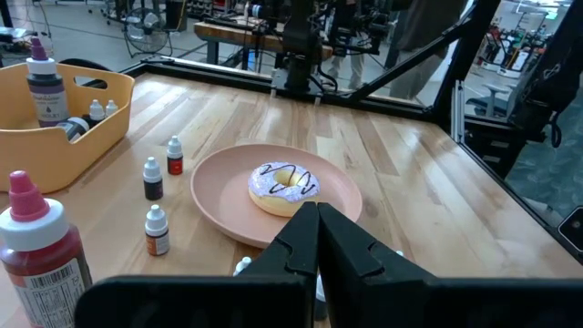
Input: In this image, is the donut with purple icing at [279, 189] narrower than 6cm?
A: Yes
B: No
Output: B
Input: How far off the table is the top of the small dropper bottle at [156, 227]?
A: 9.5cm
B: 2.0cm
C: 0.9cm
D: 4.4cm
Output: D
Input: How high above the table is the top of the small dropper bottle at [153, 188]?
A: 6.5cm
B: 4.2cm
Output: B
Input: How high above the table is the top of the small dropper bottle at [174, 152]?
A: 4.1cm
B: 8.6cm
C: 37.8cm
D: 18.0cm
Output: A
